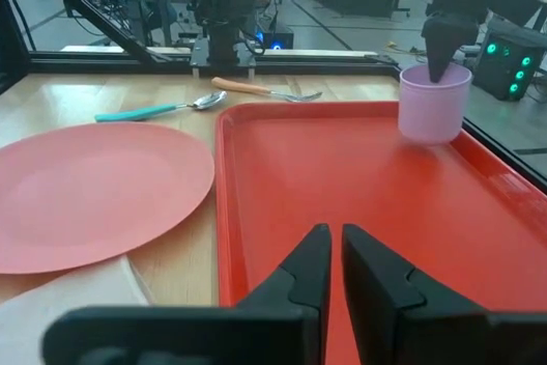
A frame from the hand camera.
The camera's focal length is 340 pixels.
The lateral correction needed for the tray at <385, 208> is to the right.
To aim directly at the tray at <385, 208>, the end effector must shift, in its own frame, down.
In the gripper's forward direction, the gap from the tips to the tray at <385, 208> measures 23.1cm.
